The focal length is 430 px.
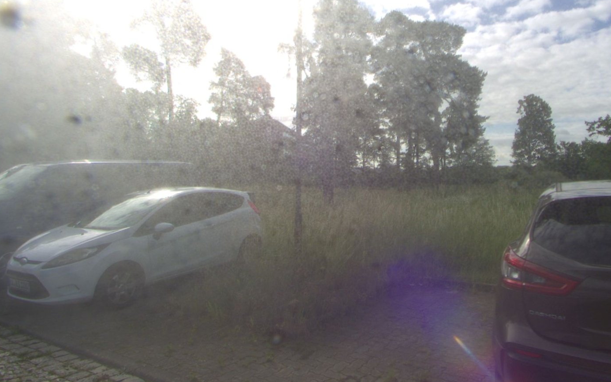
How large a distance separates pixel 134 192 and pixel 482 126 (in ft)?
151

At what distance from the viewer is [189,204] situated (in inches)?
285

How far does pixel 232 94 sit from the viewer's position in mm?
68167

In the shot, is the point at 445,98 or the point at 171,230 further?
the point at 445,98

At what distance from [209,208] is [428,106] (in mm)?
41296

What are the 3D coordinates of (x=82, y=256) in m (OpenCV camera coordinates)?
(-2.71, 0.77, 5.55)

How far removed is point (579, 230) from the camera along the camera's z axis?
2821 millimetres

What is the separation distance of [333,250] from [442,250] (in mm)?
2621

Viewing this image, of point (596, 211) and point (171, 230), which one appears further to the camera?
point (171, 230)

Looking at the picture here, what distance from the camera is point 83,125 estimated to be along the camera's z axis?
42.5 meters

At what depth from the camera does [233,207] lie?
7.78m

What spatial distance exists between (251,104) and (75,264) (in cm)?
6287

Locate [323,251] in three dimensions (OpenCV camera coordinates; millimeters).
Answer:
(275, 843, 6332)

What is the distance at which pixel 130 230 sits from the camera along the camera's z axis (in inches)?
236

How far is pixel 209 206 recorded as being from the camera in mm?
7387

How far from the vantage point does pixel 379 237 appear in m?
7.05

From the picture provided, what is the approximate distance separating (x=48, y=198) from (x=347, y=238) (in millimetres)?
4793

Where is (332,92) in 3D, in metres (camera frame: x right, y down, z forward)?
(1.20, -4.12, 18.77)

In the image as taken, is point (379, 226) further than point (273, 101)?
No

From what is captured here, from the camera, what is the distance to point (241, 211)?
771 cm

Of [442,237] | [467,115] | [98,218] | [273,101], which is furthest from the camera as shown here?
[273,101]

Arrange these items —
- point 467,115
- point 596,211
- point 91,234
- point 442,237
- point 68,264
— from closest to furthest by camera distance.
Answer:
point 596,211 → point 68,264 → point 91,234 → point 442,237 → point 467,115

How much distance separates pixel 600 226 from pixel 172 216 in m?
6.53
